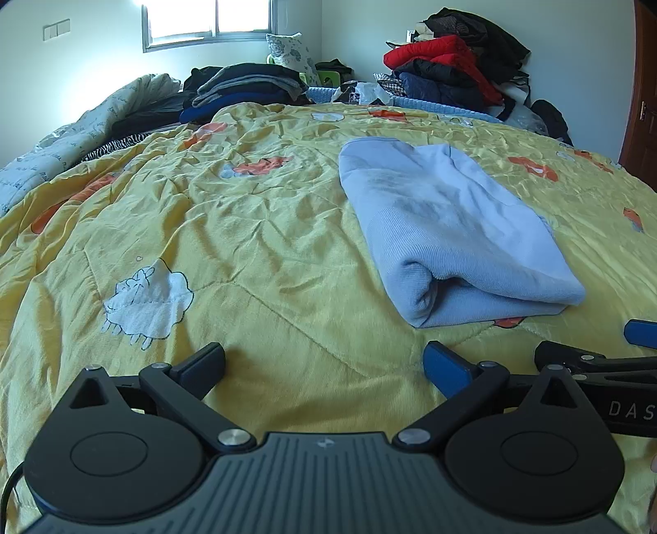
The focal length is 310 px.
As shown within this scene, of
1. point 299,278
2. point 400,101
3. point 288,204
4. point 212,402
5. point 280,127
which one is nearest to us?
point 212,402

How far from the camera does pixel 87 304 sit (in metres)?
0.16

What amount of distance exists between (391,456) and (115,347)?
0.500ft

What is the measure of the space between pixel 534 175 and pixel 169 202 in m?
0.47

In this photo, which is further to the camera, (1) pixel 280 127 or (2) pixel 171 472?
(1) pixel 280 127

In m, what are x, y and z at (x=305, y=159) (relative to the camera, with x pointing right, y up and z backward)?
(-0.024, 0.137, -0.353)

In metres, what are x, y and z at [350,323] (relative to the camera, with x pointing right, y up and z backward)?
(0.013, -0.026, -0.157)

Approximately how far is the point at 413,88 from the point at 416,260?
5.120 ft

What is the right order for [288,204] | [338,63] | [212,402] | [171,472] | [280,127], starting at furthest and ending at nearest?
1. [338,63]
2. [280,127]
3. [288,204]
4. [212,402]
5. [171,472]

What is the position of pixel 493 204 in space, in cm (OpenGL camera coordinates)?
(13.4, 5.5, -21.6)

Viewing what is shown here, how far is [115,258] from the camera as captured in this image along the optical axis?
19.6cm

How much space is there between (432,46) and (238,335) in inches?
69.10

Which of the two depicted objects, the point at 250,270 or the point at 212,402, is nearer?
the point at 212,402

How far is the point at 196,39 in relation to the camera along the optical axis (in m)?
1.47

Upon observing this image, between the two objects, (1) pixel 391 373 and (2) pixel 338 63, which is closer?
(1) pixel 391 373

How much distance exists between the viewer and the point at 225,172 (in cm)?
31.8

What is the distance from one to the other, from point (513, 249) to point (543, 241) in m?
0.02

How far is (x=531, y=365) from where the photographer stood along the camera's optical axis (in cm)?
13.5

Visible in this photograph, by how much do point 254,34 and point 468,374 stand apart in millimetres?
2543

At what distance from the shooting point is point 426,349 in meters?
0.13

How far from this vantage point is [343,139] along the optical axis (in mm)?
414

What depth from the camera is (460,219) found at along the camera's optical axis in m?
0.19

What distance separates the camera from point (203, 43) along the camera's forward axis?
1.52 m
